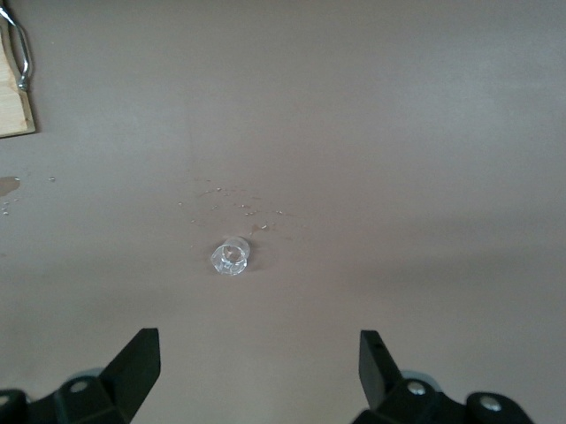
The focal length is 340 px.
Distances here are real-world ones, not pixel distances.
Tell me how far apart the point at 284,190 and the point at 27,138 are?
0.41m

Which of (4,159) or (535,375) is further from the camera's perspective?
(535,375)

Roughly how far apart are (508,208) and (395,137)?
21.1 cm

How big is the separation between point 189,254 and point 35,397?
1.285ft

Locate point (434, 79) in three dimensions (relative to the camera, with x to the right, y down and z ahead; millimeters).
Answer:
(222, -199, 505)

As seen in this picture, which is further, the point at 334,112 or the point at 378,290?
the point at 378,290

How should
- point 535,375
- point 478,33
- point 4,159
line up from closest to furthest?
1. point 478,33
2. point 4,159
3. point 535,375

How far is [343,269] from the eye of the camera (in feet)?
1.81

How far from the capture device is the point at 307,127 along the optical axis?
0.52 meters

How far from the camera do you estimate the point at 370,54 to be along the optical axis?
1.645ft

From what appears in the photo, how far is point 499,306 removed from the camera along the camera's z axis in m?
0.56

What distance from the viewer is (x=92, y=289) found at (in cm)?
56.9

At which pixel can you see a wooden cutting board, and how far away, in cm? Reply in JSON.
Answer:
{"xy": [13, 96], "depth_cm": 50.5}

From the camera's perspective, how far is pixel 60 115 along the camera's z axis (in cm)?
52.5

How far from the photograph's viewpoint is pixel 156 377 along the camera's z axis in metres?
0.15

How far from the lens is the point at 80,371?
594mm

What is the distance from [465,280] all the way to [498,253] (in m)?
0.07

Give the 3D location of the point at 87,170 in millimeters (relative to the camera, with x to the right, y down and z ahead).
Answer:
(-313, -69, 538)

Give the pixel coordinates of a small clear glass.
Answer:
[233, 257]
